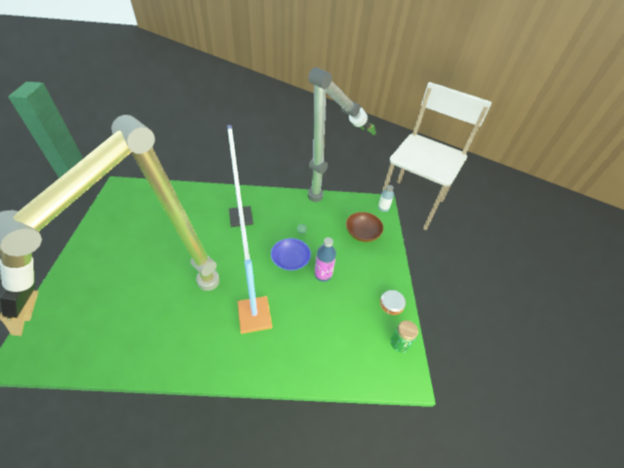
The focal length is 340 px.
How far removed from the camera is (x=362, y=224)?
147.8 centimetres

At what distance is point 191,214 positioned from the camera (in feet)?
4.784

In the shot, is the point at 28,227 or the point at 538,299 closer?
the point at 28,227

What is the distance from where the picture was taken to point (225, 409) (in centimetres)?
169.1

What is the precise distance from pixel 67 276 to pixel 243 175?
1.770 metres

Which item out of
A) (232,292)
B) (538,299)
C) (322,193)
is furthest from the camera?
(538,299)

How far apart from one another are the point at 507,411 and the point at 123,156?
2.054 m

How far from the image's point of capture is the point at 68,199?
65.3 centimetres

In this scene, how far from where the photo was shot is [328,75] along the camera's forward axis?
1.116 meters

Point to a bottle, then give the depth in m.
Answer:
(325, 260), 1.184 m

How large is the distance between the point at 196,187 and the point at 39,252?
4.707ft

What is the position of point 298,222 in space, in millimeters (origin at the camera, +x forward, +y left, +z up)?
(1469, 56, 48)

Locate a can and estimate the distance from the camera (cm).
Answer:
[392,302], 120.1 cm

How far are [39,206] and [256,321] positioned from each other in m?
0.694

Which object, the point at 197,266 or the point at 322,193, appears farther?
the point at 322,193

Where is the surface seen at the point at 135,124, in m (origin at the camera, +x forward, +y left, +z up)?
(0.704, 0.361, 0.224)

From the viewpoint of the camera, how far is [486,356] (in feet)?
6.432

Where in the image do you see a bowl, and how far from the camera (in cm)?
(365, 226), 147.3 cm

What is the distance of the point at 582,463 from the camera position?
5.381 ft

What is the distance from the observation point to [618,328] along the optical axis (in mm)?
2138
